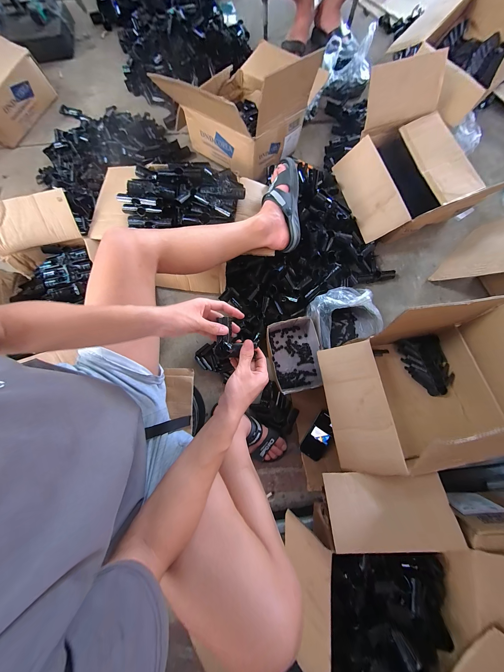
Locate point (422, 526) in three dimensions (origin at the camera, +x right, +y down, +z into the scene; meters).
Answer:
(0.355, 0.397, 0.455)

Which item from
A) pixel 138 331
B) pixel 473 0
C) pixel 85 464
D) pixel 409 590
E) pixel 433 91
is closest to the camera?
pixel 85 464

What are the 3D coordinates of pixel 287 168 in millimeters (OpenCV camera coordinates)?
(100, -467, 612)

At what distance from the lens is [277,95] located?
62.1cm

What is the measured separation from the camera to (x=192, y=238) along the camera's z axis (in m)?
0.55

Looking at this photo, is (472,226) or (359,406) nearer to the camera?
(359,406)

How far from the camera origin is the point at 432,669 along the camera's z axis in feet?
1.56

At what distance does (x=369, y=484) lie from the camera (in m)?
0.50

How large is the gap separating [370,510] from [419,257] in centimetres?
81.9

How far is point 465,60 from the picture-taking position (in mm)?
789

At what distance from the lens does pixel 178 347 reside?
0.75 meters

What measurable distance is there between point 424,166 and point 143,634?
46.30 inches

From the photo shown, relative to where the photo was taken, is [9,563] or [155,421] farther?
[155,421]

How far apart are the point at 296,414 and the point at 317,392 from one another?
9.5cm

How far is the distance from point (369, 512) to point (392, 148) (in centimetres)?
105.0

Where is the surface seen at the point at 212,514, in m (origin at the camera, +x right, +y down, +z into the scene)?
(-0.068, 0.307, 0.376)

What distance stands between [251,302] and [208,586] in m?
0.60

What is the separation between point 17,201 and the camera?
0.63m

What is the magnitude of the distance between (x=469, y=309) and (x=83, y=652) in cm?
76.7

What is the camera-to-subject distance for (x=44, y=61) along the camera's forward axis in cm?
99.2

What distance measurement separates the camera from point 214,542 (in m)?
0.34

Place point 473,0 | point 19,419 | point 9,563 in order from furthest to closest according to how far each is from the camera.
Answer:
point 473,0, point 19,419, point 9,563

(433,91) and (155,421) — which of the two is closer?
(155,421)
